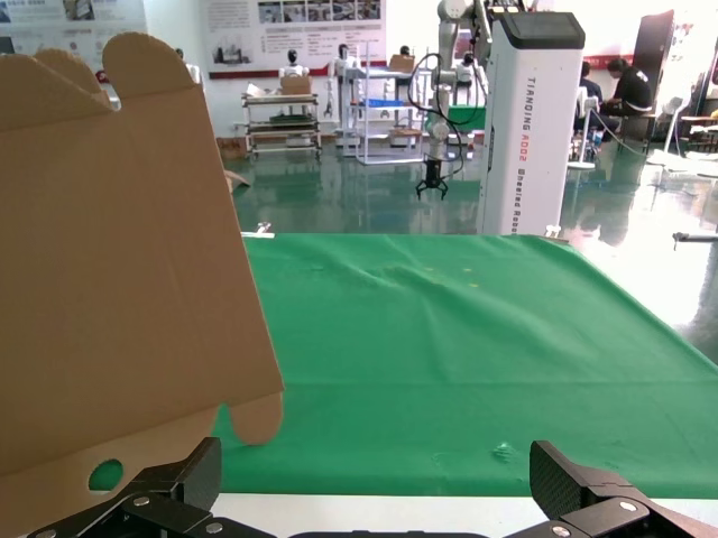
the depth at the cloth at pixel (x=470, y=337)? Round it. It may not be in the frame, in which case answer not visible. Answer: around 20 inches
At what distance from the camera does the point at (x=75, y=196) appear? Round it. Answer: around 11 inches
